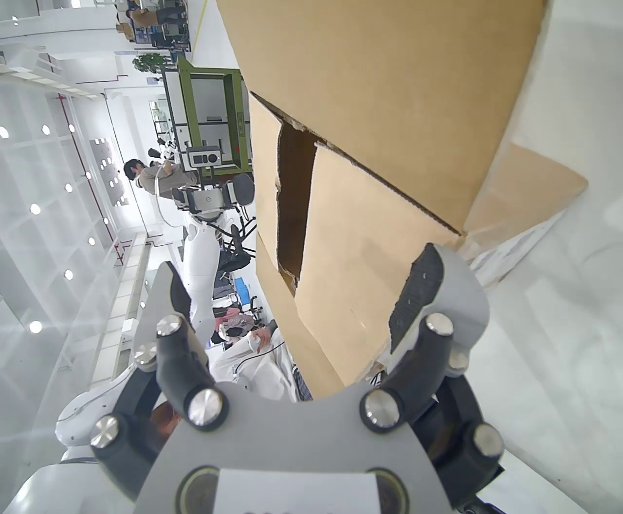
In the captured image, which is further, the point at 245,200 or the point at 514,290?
the point at 245,200

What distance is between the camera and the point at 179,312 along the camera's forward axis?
9.6cm

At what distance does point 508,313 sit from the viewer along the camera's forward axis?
0.25 metres

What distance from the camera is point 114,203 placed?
5938 mm

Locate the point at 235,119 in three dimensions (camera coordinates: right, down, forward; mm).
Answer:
(-436, -816, 1472)

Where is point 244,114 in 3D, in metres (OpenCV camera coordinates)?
(-0.383, -0.850, 1.471)

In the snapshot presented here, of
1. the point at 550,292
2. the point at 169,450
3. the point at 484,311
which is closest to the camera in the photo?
the point at 169,450

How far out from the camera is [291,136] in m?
0.21

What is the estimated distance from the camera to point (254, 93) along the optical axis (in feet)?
0.73

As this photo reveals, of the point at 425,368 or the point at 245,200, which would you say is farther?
the point at 245,200

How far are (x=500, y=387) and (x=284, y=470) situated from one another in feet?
1.11

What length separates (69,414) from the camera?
1.326 feet

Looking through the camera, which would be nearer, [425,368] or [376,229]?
[425,368]

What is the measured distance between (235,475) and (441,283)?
3.09 inches

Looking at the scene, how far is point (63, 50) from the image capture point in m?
3.78

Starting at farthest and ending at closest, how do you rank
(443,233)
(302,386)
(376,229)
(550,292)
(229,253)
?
(229,253), (302,386), (550,292), (376,229), (443,233)

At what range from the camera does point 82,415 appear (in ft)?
1.31

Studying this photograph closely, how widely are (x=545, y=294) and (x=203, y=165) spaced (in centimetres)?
55.7

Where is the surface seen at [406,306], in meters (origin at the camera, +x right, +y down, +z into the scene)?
(0.041, 0.024, 0.090)

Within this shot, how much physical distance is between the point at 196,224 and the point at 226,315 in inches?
158.18

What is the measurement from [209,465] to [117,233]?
7837 millimetres

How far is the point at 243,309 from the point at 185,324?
4541 millimetres

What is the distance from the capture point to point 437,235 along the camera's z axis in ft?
0.35
